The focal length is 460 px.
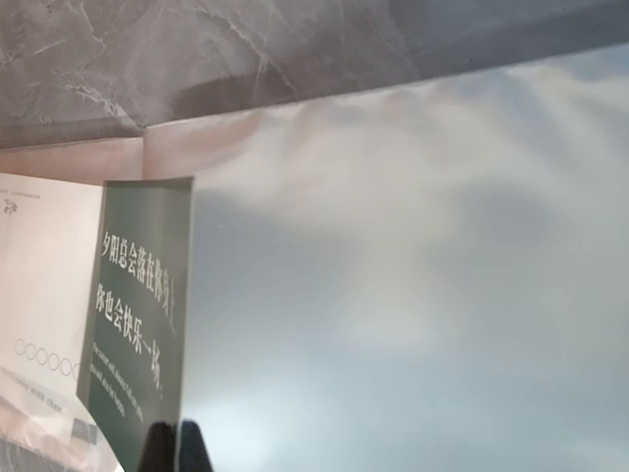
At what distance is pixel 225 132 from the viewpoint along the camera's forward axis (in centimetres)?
16.8

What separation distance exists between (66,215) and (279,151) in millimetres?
111

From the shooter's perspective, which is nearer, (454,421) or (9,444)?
(454,421)

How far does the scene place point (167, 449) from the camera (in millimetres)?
83

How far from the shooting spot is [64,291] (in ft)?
0.626

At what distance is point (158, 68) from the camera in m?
0.207

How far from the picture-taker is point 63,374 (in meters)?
0.186

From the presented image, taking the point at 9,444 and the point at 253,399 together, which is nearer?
the point at 253,399

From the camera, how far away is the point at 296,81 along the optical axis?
0.607ft

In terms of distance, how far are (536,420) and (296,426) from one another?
6.3 cm

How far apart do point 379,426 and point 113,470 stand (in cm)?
11.2

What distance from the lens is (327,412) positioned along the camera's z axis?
155mm

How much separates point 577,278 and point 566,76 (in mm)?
49

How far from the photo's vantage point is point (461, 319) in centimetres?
14.8

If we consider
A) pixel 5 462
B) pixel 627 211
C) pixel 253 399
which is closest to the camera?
pixel 627 211

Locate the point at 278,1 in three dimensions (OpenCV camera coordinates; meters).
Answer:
(-0.015, -0.093, 0.190)

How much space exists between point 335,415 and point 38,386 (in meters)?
0.136

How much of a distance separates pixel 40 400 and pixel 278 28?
18.8 cm

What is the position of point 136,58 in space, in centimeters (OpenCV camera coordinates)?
(-8.9, -8.4, 21.1)

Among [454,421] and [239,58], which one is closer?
[454,421]

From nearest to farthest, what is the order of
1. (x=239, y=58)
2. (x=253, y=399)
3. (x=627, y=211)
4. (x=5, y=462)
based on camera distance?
(x=627, y=211), (x=253, y=399), (x=239, y=58), (x=5, y=462)

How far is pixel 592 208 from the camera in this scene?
0.142 m

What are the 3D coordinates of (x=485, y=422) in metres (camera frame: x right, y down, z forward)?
(0.042, 0.045, 0.146)
